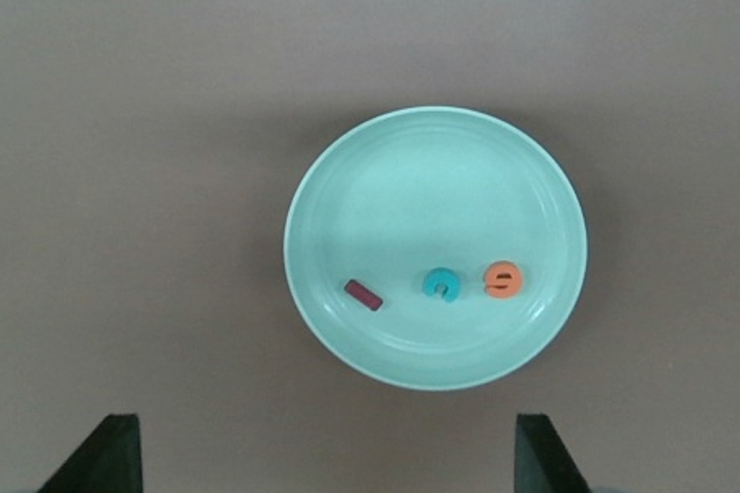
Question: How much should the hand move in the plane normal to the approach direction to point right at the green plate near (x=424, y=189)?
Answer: right: 4.6 centimeters / up: 3.8 centimeters

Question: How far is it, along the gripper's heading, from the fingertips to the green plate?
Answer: 26.6 centimeters

